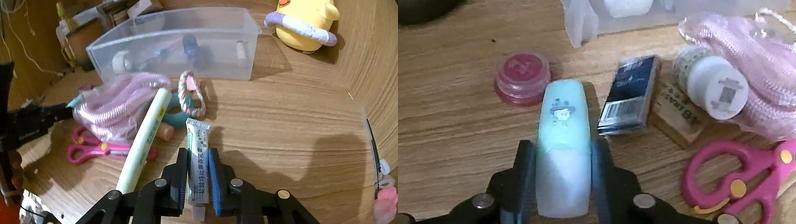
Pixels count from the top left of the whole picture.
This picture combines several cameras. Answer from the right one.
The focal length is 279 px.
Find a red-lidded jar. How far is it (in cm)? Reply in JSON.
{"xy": [523, 75], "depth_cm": 15.2}
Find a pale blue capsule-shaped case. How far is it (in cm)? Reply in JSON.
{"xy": [562, 147], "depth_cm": 11.2}
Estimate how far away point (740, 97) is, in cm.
11.4
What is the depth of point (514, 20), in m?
0.204
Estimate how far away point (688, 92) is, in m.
0.136
